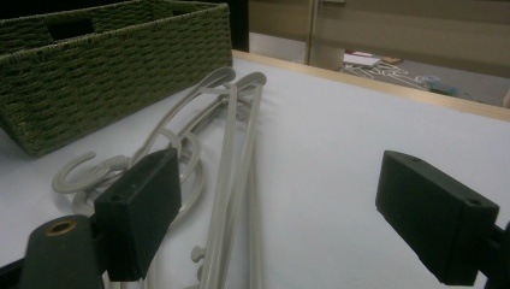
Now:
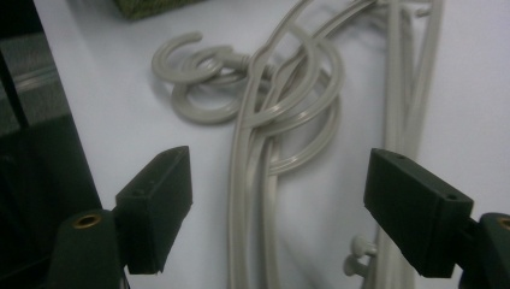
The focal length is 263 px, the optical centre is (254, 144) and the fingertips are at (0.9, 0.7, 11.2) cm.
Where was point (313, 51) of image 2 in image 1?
[178, 146]
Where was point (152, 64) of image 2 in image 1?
[52, 184]
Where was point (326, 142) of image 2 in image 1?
[198, 194]
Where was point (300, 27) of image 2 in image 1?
[169, 129]
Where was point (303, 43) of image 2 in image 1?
[171, 142]
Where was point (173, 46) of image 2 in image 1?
[72, 166]
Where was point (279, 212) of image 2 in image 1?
[165, 262]
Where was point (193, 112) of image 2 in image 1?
[90, 210]
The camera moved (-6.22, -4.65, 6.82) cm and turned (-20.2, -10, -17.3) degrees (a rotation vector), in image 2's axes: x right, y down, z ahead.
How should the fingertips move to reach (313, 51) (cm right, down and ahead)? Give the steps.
Match in image 1: (178, 146)
Lens distortion: small
Corrected for the turn = (178, 146) rotated by (20.2, 10, 17.3) degrees = (239, 35)
Parallax in x = 239 - 313 = -74 px
Pixels from centre = 239 - 254 = -15 px
Depth = (focal length * move right - pixels from centre * move ahead) / parallax = (263 * (-6.22) - (-15) * 6.82) / (-74) = (-1635.86 - (-102.3)) / (-74) = -1533.56 / (-74) = 20.7 cm
Right of the camera = (x - centre x) * depth / focal length = (313 - 254) * 20.7 / 263 = 4.6 cm
Down from the camera = (y - centre y) * depth / focal length = (51 - 144) * 20.7 / 263 = -7.3 cm
From the fingertips = (right, down, depth) - fingertips = (4.6, -7.3, 20.7) - (0.9, 0.7, 11.2) = (3.7, -8.0, 9.5) cm
If I closed now, would that point be between the fingertips? no
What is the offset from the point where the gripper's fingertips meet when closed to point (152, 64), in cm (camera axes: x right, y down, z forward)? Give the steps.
Match in image 1: (52, 184)
Lens distortion: small
Corrected for the turn = (52, 184) rotated by (20.2, 10, 17.3) degrees = (121, 40)
Parallax in x = 121 - 152 = -31 px
Pixels from centre = 121 - 254 = -133 px
Depth = (focal length * move right - pixels from centre * move ahead) / parallax = (263 * (-6.22) - (-133) * 6.82) / (-31) = (-1635.86 - (-907.06)) / (-31) = -728.8 / (-31) = 23.5 cm
Right of the camera = (x - centre x) * depth / focal length = (152 - 254) * 23.5 / 263 = -9.1 cm
Down from the camera = (y - centre y) * depth / focal length = (64 - 144) * 23.5 / 263 = -7.1 cm
From the fingertips = (right, down, depth) - fingertips = (-9.1, -7.1, 23.5) - (0.9, 0.7, 11.2) = (-10.0, -7.8, 12.3) cm
If I closed now, would that point be between the fingertips? no
